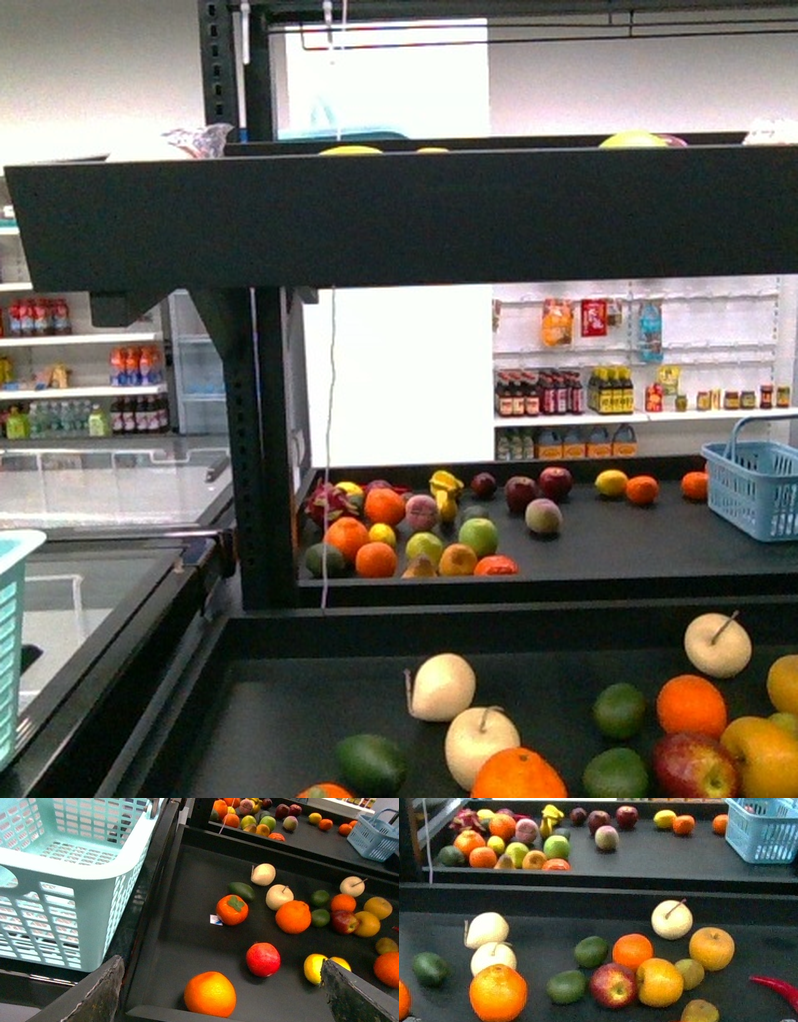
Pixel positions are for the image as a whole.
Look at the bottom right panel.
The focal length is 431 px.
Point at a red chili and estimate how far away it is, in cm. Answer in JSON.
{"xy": [786, 995], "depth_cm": 78.6}
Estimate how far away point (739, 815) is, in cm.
149.2
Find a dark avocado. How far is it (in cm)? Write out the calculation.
Location: (429, 967)
Edge pixels: (415, 955), (443, 983)
Span in pixels = sqrt((443 - 415)^2 + (983 - 955)^2) = 40 px
Actual span ≈ 7.7 cm
Depth = focal length * actual span / span in pixels = 431 * 7.7 / 40 = 83.0 cm
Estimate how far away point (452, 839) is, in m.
1.545
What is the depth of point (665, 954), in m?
0.929
